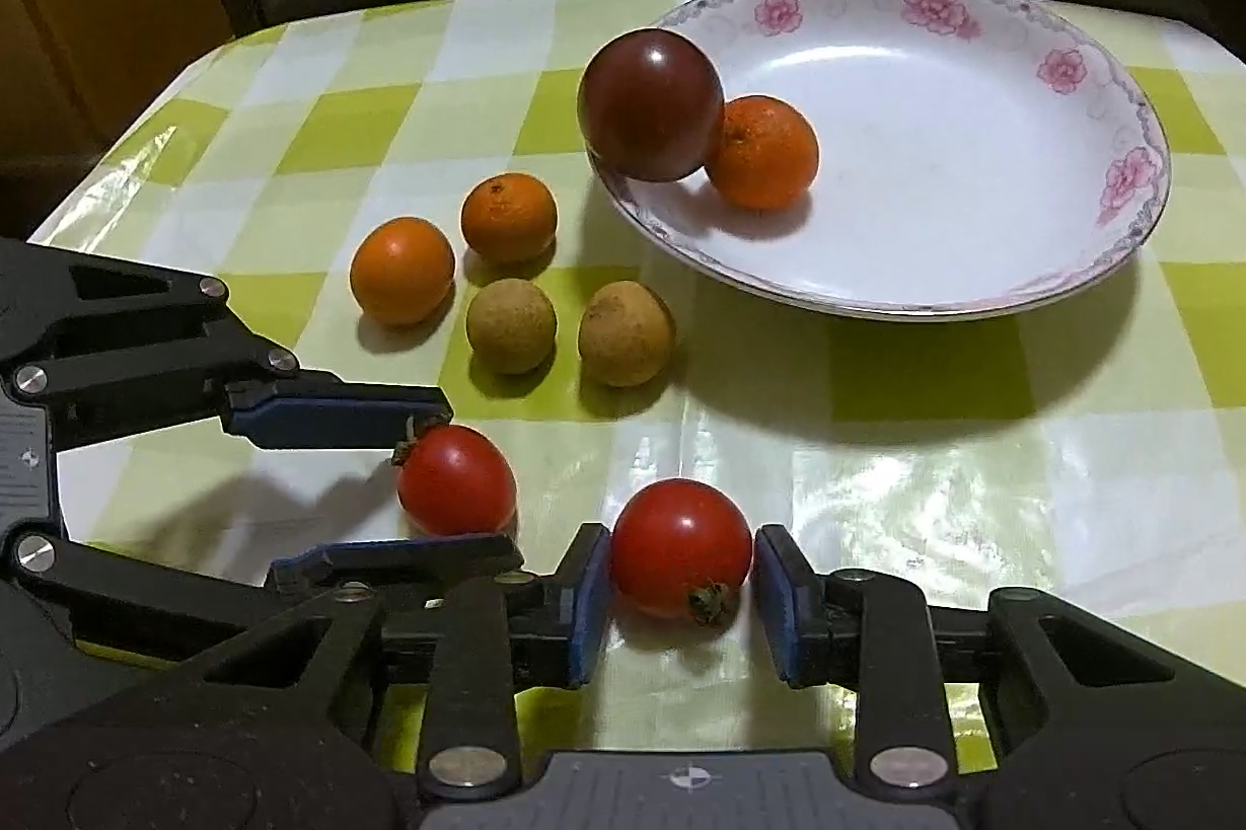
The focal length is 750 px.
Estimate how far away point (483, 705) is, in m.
0.067
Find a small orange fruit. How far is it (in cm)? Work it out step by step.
Location: (765, 159)
Edge pixels: (749, 208), (783, 101)
Size in pixels = √((783 − 749)² + (208 − 101)²) = 112 px
Real size ≈ 3.4 cm
Depth = focal length × real size ÷ size in pixels = 750 × 3.4 ÷ 112 = 22.8 cm
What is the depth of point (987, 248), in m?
0.209
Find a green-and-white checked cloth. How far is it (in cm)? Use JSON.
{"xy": [1193, 447], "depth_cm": 17.0}
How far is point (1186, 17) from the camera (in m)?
0.277
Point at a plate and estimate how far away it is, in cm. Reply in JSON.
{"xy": [991, 150], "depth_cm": 23.5}
